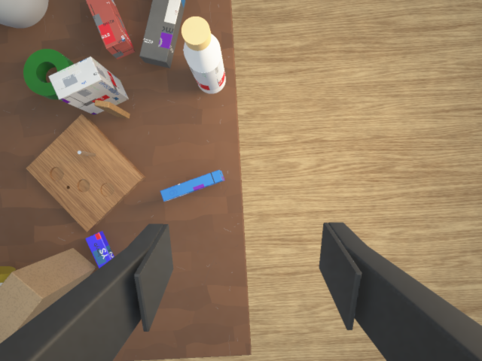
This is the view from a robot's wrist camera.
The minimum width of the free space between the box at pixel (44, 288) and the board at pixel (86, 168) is 4 centimetres.
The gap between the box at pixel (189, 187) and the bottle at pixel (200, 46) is 12 centimetres.
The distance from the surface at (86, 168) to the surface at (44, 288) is 17 centimetres.
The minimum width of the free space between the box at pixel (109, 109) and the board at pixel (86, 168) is 3 centimetres.
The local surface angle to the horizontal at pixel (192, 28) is 0 deg.
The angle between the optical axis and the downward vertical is 1 deg.
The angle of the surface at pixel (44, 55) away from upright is 90 deg.
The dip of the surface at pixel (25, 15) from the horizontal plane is 79 deg.
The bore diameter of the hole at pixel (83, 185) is 2 centimetres.
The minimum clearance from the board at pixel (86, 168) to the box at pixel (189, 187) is 4 centimetres.
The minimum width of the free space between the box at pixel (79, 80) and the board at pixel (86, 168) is 1 centimetre.
